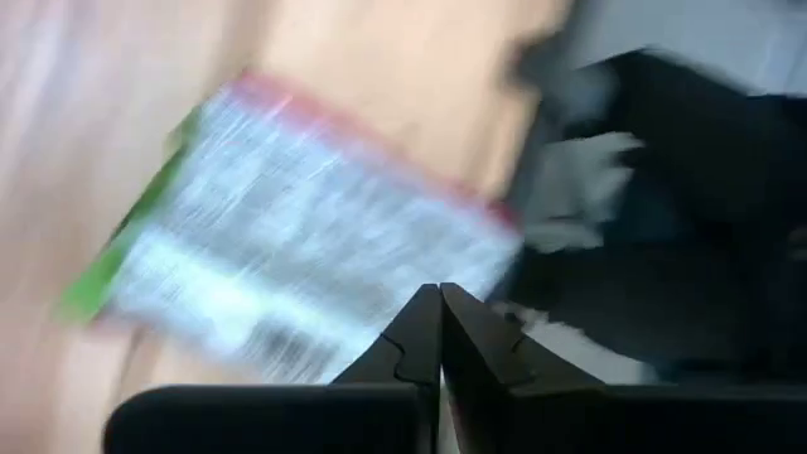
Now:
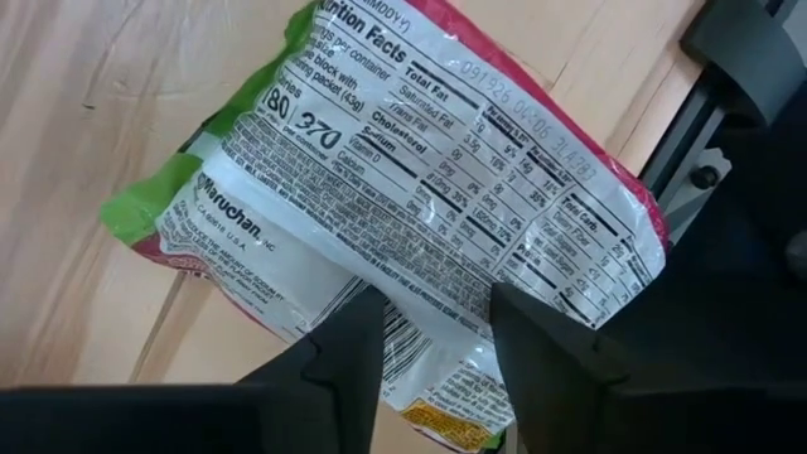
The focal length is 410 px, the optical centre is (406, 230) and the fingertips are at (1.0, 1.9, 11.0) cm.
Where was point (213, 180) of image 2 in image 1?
[148, 248]
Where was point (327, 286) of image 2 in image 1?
[253, 309]
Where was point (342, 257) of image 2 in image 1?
[259, 285]
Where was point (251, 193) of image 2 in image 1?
[179, 251]
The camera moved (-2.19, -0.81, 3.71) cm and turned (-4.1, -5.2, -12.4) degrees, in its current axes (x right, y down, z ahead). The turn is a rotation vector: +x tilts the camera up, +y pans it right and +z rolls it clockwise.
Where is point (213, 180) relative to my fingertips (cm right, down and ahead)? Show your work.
Match in image 1: (148, 248)
Lens distortion: small, but the point shifts too little to triangulate reliably
Depth by eye ~ 10.3 cm
Right of the camera = (x - centre x) * depth / focal length = (213 - 406) * 10.3 / 410 = -4.8 cm
Down from the camera = (y - centre y) * depth / focal length = (180 - 230) * 10.3 / 410 = -1.3 cm
Offset = (right, down, depth) - fingertips = (-4.8, -1.3, 10.3) - (1.0, 1.9, 11.0) = (-5.8, -3.2, -0.7) cm
Between the fingers? no
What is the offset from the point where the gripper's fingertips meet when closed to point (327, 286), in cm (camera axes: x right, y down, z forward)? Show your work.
Match in image 1: (253, 309)
Lens distortion: small
Corrected for the turn = (253, 309) rotated by (4.1, 5.2, 12.4) degrees = (285, 248)
Parallax in x = 285 - 327 = -42 px
Pixels from centre = 285 - 406 = -121 px
Depth = (focal length * move right - pixels from centre * move ahead) / parallax = (410 * (-2.19) - (-121) * 3.71) / (-42) = (-897.9 - (-448.91)) / (-42) = -448.99 / (-42) = 10.7 cm
Right of the camera = (x - centre x) * depth / focal length = (327 - 406) * 10.7 / 410 = -2.1 cm
Down from the camera = (y - centre y) * depth / focal length = (286 - 230) * 10.7 / 410 = 1.5 cm
Offset = (right, down, depth) - fingertips = (-2.1, 1.5, 10.7) - (1.0, 1.9, 11.0) = (-3.1, -0.4, -0.3) cm
Between the fingers? maybe
